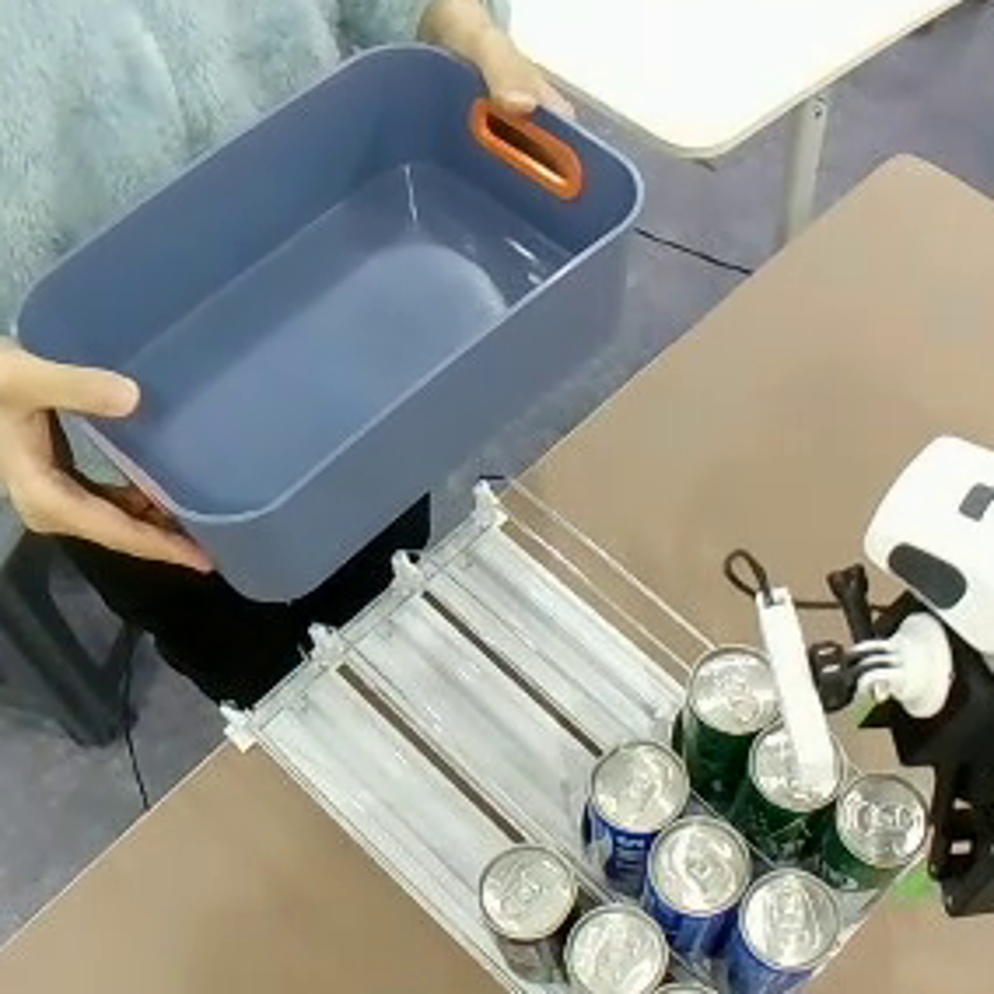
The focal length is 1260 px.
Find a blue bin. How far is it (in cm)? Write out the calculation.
Pixel: (320, 330)
Edge pixels: (128, 472), (565, 122)
Apparent size = √((565 - 128)² + (472 - 122)²) = 560 px
True size ≈ 29.7 cm
Distance = focal length × true size / apparent size = 1260 × 29.7 / 560 = 66.8 cm
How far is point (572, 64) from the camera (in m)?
1.068
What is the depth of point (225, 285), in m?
0.675
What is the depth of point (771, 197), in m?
2.175
